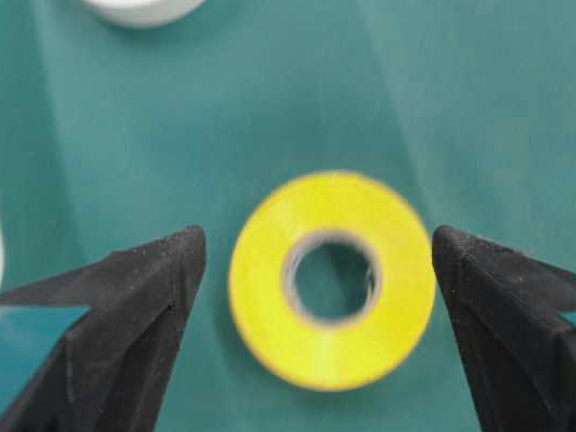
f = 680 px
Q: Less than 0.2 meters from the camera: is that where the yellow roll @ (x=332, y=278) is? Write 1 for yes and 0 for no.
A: 0
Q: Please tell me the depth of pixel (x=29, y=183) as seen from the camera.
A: 0.29 meters
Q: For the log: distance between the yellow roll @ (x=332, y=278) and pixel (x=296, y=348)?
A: 0.03 meters
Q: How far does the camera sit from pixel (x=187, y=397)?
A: 0.26 meters
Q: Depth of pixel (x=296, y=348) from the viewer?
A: 0.24 meters
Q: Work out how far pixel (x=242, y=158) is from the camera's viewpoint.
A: 0.28 meters
